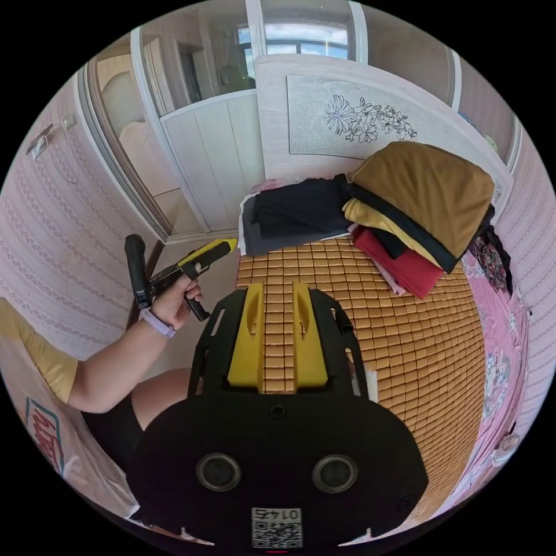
What's the depth of the spot at (238, 406) in this frame?
1.8in
Checking: how far is the spot at (215, 365) from my camera right now?
2.5in
Quick sanity check: the spot at (227, 373) more than 5.4in out from the camera?
no
From the camera's viewpoint, is the spot at (295, 408) closer in than the spot at (312, 349)?
yes
From the camera, how far is the spot at (316, 372)?
2.4in
Tell me if the spot at (238, 372) is beyond 1in from the camera.
yes
